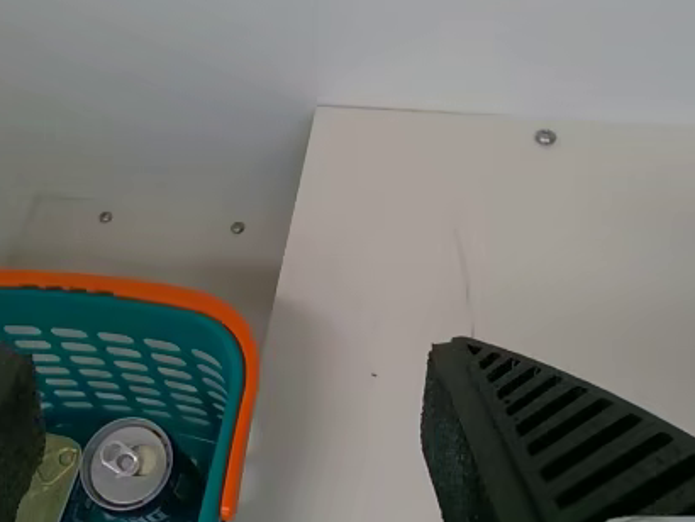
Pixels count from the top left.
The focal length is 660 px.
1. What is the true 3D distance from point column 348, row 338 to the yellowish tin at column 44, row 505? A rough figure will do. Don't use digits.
Twenty-five centimetres.
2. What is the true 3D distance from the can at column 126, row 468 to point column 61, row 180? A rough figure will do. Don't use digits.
Thirty-eight centimetres.
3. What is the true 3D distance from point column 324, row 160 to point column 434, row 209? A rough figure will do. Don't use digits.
Nine centimetres.
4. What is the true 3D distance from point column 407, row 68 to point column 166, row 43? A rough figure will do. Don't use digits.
Eighteen centimetres.
